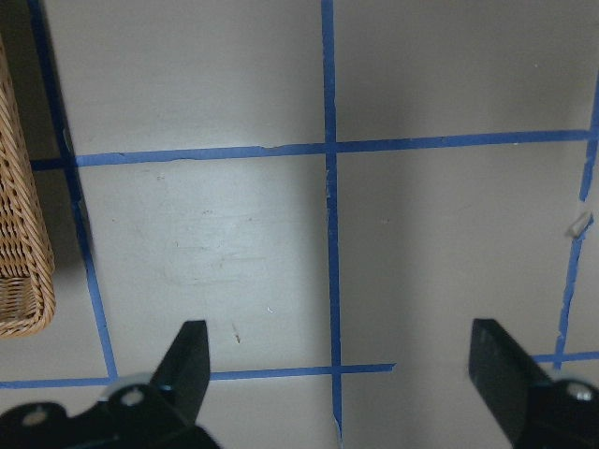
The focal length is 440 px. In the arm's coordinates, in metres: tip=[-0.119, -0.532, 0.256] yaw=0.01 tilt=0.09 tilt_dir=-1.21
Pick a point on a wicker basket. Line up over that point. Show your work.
Wicker basket: at (28, 304)
Going straight down, the gripper lands at: (316, 184)
Error right in the picture ≈ -0.255 m
Error up in the picture ≈ -0.089 m
Picture right, in the arm's axes = (cos(yaw), sin(yaw)) = (cos(0.01), sin(0.01)) = (1.000, 0.010)
Picture up, in the arm's axes = (-sin(yaw), cos(yaw)) = (-0.010, 1.000)
Move = error right · picture right + error up · picture up = -0.255 · (1.000, 0.010) + (-0.089) · (-0.010, 1.000) = (-0.254, -0.092) m
Goal = tip + move = (-0.119, -0.532) + (-0.254, -0.092) = (-0.373, -0.624) m
Distance to move = √((-0.254)² + (-0.092)²) = 0.270 m
Lined up before moving (within 0.02 m)? 0.270 ≥ 0.02, so no
